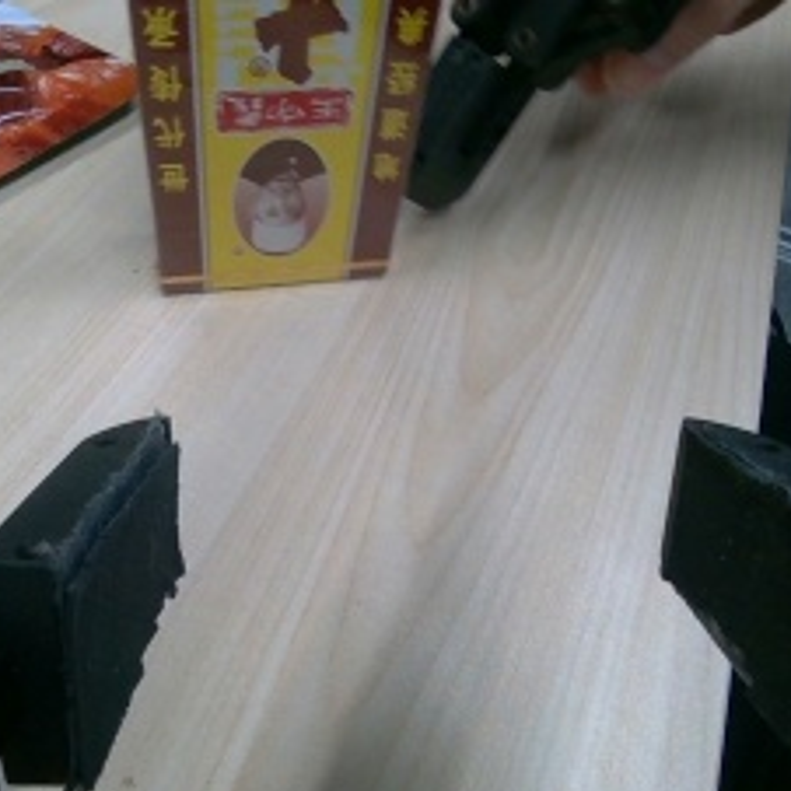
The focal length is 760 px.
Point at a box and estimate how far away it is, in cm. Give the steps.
Location: (281, 78)
Edge pixels: (145, 145), (411, 145)
Span in pixels = 411 − 145 = 266 px
Physical span ≈ 5.8 cm
Depth = focal length × physical span / span in pixels = 760 × 5.8 / 266 = 16.6 cm
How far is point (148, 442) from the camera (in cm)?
9.0
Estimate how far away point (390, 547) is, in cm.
15.9
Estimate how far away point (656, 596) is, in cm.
16.0
